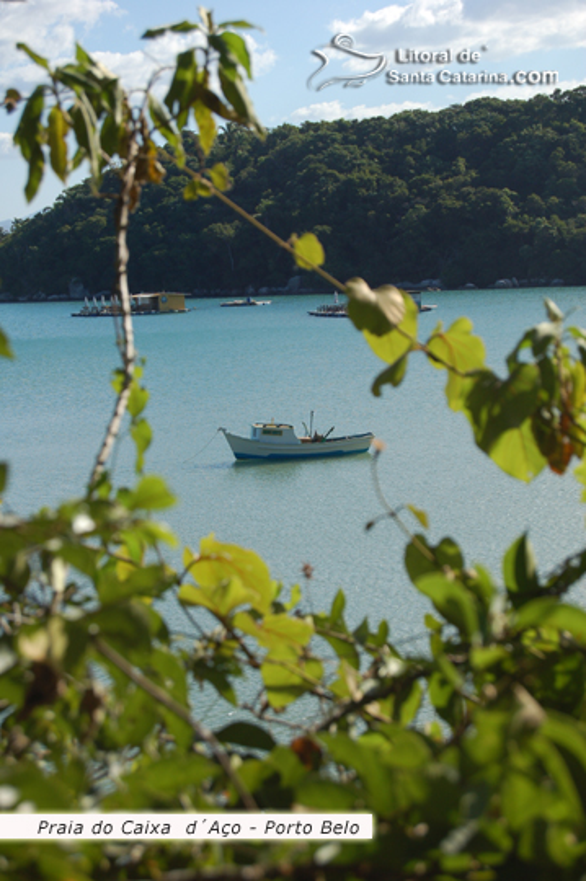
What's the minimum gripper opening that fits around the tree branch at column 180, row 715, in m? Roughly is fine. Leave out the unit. 0.01
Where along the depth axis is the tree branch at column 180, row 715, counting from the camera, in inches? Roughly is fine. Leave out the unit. 46
